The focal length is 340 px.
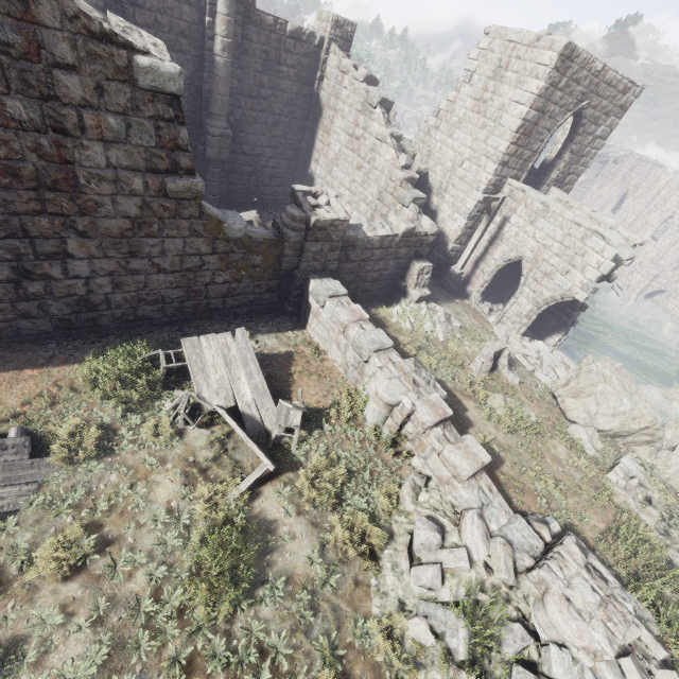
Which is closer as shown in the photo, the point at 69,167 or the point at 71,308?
the point at 69,167

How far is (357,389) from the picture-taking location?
30.4 ft

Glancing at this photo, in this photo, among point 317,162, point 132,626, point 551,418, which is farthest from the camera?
point 317,162

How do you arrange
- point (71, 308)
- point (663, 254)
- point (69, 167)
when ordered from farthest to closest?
point (663, 254) → point (71, 308) → point (69, 167)

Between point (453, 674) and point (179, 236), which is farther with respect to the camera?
point (179, 236)

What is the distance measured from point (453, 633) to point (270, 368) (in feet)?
21.2

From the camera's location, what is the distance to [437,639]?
5242mm

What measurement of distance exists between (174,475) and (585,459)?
10379mm

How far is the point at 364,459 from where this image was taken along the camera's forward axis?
7.55 m

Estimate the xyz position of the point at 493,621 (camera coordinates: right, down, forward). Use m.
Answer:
(2.46, 4.48, 5.40)

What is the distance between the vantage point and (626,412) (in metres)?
10.6

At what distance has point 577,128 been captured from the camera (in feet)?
48.7

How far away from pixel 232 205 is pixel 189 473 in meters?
15.0

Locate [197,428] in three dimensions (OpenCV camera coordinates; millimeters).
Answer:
(-2951, 1846, 7074)

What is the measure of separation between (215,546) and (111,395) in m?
3.76

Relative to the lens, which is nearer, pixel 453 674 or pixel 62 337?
pixel 453 674

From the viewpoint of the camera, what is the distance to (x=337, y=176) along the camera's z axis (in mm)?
15867

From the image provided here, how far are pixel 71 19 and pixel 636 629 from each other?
516 inches

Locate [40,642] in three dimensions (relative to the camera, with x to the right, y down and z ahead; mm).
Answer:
(-3746, 3799, 4258)

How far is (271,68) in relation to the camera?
1461 cm

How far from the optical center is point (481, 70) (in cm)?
1478

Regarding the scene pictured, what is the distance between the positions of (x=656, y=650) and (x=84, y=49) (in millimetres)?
13337

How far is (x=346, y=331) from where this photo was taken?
9.18m
